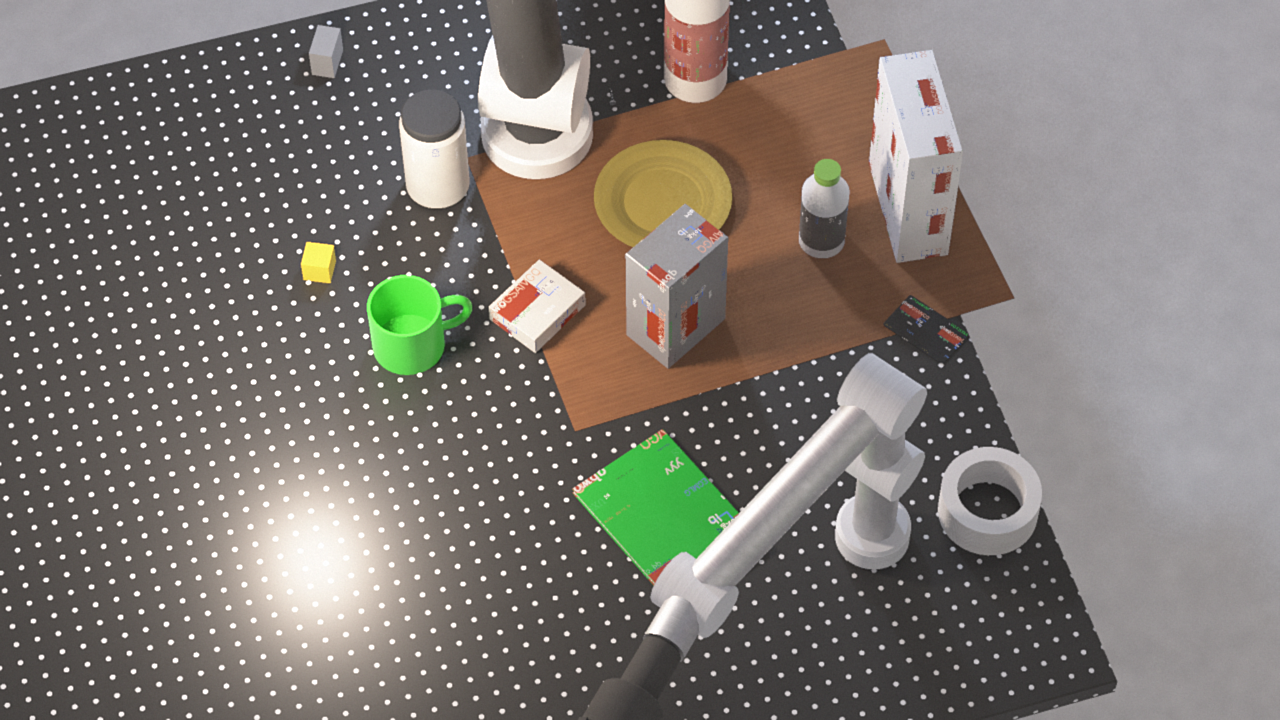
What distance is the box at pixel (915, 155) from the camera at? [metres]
About 3.44 meters.

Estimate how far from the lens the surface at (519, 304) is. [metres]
It's 3.54 meters away.

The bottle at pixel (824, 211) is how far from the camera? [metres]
Close to 3.53 meters.

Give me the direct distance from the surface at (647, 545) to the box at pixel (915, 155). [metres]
~0.53 meters

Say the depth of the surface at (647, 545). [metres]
It's about 3.40 meters away.

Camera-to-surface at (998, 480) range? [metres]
Its depth is about 3.44 meters.

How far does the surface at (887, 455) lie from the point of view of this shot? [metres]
Approximately 3.21 meters.

